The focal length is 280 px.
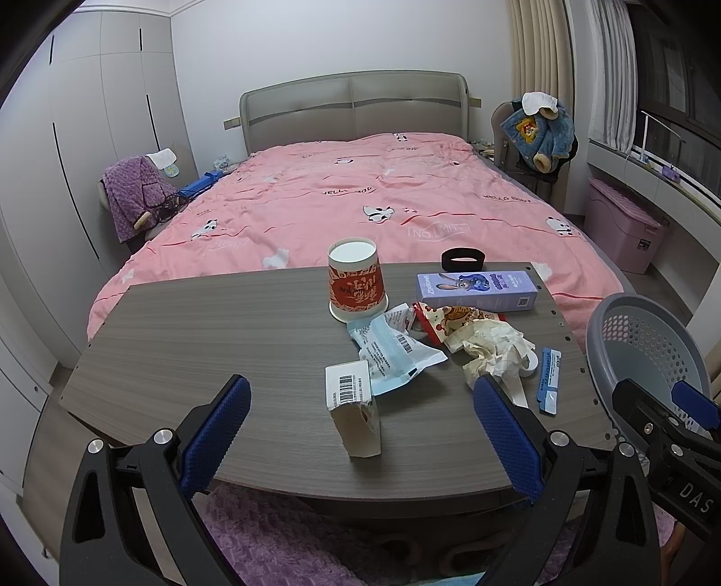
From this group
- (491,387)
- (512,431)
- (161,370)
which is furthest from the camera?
(161,370)

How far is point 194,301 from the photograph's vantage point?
38.7cm

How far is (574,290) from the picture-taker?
1.513 ft

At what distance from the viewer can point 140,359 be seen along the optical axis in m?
0.304

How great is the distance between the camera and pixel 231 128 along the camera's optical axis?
1955mm

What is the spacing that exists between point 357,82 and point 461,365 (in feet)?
7.642

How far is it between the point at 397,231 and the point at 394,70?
6.580ft

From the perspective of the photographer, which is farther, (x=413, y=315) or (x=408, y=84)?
(x=408, y=84)

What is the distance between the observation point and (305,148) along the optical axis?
168.9 cm

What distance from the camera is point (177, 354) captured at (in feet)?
1.013

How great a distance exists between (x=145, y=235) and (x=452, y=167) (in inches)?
65.79

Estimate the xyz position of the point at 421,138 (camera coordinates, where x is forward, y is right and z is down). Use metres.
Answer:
(1.686, 0.423, -1.208)

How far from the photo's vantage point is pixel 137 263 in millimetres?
683

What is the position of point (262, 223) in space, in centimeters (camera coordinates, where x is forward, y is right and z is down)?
(73.2, -28.4, -24.1)

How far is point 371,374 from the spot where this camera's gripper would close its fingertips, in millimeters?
119

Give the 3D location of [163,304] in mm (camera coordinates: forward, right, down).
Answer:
(395, -347, -7)

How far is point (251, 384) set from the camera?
0.892ft

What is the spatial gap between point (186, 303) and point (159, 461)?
40.9 centimetres

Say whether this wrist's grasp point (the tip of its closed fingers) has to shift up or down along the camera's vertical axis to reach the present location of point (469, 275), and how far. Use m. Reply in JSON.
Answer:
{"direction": "up", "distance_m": 0.074}

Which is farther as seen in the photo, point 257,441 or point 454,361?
point 454,361

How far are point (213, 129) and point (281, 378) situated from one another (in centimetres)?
275.5

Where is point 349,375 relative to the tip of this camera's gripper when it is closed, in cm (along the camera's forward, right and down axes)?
(4.7, -0.8, 0.9)

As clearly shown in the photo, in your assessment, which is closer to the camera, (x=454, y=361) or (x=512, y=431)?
(x=512, y=431)

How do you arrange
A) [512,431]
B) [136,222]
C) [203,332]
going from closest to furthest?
1. [512,431]
2. [203,332]
3. [136,222]

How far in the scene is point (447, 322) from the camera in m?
0.270

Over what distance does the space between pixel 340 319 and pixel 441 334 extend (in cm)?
12.5

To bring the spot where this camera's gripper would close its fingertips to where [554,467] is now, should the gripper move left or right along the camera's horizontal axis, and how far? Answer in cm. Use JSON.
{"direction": "right", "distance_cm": 5.1}
